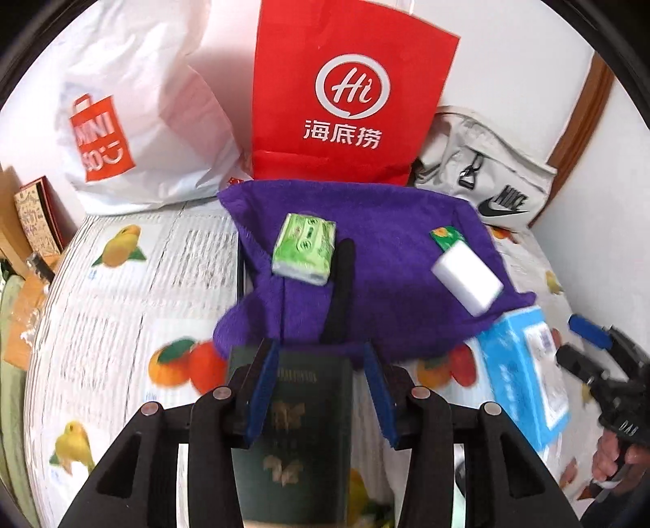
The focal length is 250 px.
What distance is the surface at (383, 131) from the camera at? ~0.267 meters
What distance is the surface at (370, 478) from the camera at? ~0.155 meters
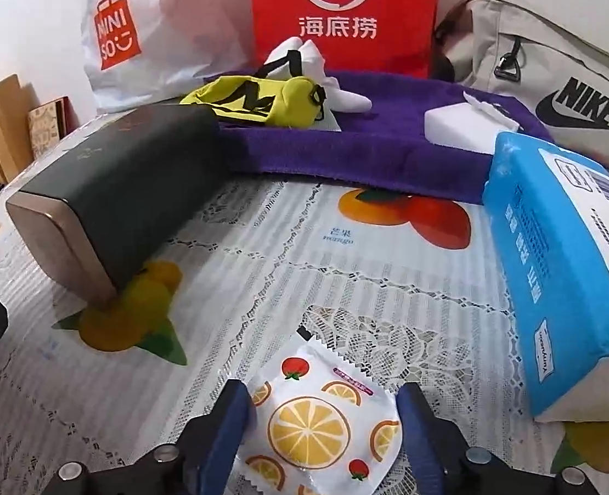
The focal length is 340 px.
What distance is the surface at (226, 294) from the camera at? ~0.158 meters
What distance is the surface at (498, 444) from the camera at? ~0.095 meters
